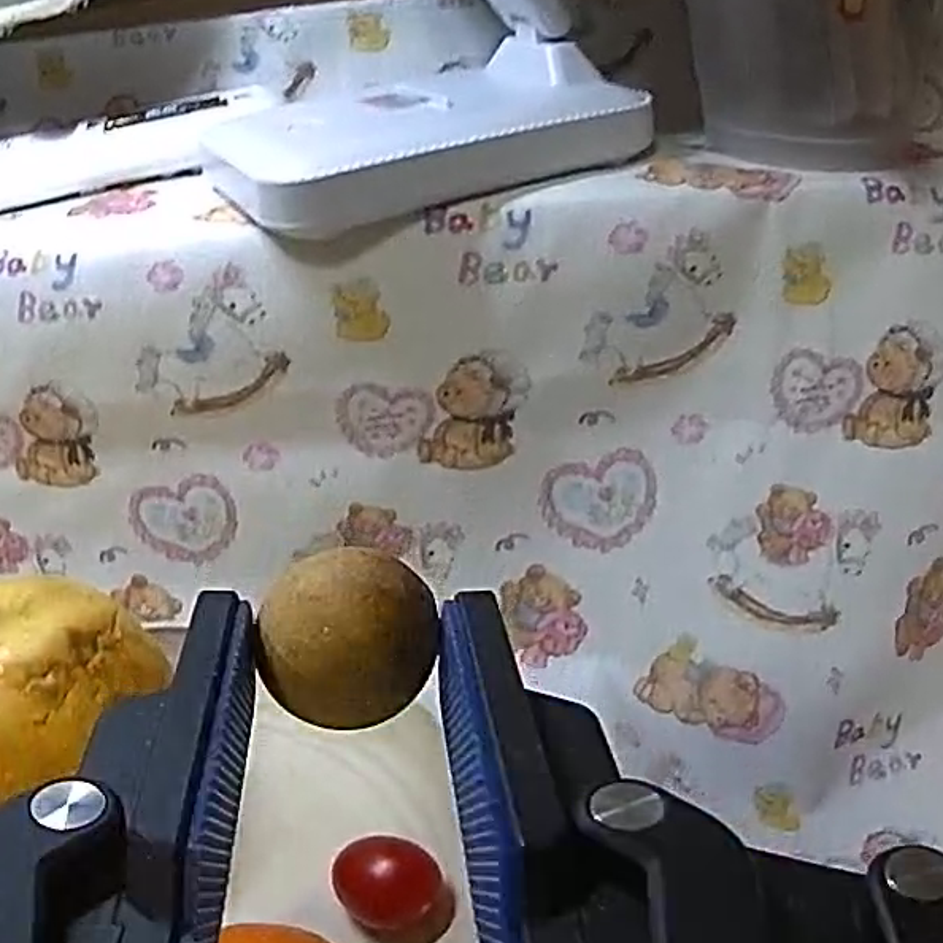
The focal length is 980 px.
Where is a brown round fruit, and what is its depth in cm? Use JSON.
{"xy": [348, 640], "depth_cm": 11.2}
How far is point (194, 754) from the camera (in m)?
0.086
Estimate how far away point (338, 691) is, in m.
0.112
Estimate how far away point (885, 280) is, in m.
0.257
